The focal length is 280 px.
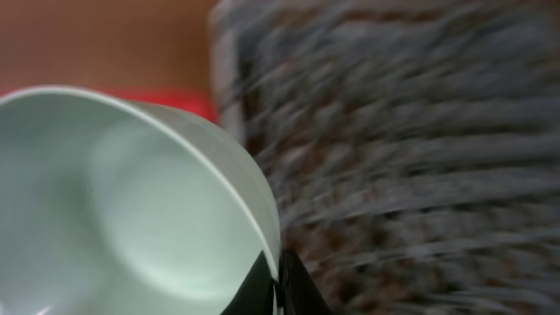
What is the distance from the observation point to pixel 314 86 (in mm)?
394

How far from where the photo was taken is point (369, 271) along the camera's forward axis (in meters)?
0.32

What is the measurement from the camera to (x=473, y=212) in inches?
14.12

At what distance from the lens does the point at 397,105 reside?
0.40 meters

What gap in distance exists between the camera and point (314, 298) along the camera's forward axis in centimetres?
6.1

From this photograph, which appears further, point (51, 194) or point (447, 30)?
point (447, 30)

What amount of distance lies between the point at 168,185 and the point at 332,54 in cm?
32.3

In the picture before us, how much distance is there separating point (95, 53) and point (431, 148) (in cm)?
50.2

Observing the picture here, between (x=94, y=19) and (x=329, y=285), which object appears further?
(x=94, y=19)

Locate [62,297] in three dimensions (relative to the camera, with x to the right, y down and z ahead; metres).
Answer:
(-0.099, 0.065, 0.130)

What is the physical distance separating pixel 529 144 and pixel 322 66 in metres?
0.31

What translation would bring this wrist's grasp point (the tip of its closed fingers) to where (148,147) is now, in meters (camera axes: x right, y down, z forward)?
(-0.063, -0.039, 0.045)

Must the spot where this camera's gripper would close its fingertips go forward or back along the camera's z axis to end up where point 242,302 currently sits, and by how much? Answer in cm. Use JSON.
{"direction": "back", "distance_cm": 3.6}

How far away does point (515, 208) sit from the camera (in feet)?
1.19

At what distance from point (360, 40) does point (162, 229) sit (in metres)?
0.36

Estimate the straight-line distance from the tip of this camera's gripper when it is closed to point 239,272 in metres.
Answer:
0.06

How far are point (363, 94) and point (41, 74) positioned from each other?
45.0 cm

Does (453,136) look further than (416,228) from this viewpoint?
Yes

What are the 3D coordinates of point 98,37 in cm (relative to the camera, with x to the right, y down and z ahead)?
(-27.3, -18.2, 42.9)

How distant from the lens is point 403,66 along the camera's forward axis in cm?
40.3

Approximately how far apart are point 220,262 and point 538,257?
0.40 meters

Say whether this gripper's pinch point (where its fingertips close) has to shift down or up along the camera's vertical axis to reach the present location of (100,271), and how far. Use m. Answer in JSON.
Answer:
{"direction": "down", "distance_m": 0.024}

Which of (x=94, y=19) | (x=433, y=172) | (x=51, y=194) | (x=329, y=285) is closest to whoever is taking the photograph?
(x=51, y=194)

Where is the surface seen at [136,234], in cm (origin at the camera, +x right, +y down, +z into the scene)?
(-7.5, 4.2, 15.1)

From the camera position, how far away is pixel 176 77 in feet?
1.37

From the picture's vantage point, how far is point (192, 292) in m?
0.15

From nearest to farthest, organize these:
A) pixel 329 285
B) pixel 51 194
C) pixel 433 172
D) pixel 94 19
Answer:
1. pixel 51 194
2. pixel 329 285
3. pixel 433 172
4. pixel 94 19
